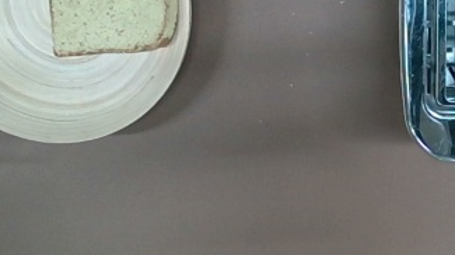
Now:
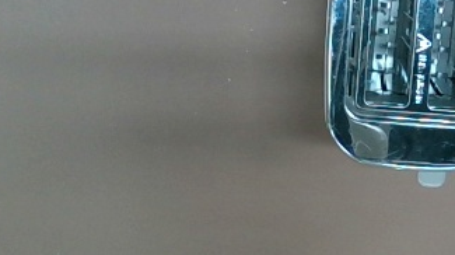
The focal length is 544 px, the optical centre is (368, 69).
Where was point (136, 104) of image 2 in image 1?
[201, 117]
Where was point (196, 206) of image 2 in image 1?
[268, 214]
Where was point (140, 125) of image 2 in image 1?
[207, 137]
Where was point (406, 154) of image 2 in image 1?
out of view
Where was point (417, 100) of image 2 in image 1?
out of view
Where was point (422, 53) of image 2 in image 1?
out of view
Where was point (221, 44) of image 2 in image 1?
[281, 49]
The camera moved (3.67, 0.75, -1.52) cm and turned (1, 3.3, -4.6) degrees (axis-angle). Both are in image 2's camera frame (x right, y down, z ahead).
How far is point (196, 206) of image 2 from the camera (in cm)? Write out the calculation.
In image 1: (268, 214)
Lens distortion: small
With the camera's turn undone = (268, 214) rotated by (-1, -3.3, 4.6) degrees = (223, 216)
Shift in x = 223 - 196 = 27 px
Pixels from centre = 223 - 368 = -145 px
Depth = (focal length * move right - pixels from centre * move ahead) / shift = (544 * 3.67 - (-145) * (-1.52)) / 27 = (1996.48 - 220.4) / 27 = 1776.08 / 27 = 65.8 cm
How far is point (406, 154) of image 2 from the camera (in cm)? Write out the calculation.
In image 1: out of view, so can't triangulate
Depth ≈ 44.8 cm
